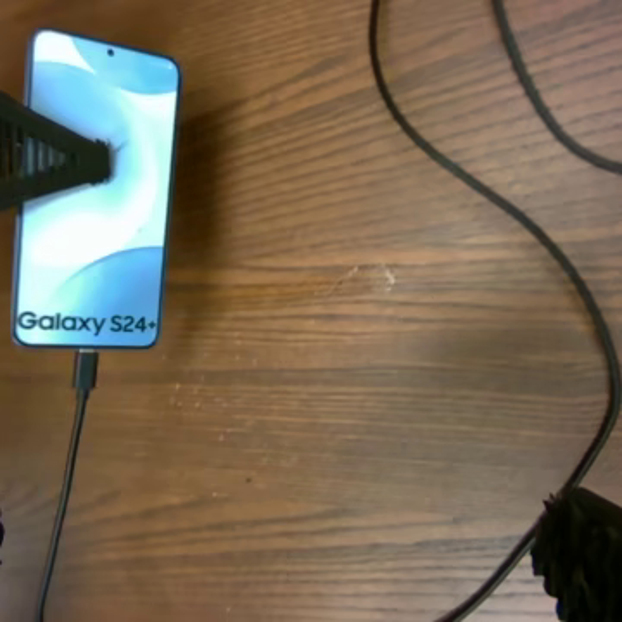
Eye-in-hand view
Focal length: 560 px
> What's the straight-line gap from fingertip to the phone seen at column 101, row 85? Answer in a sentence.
The Euclidean distance from the gripper fingertips to the phone seen at column 101, row 85 is 0.261 m.
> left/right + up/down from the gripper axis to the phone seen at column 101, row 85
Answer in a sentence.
The sideways and vertical offset from the gripper's axis to the phone seen at column 101, row 85 is 0.095 m left and 0.057 m up.
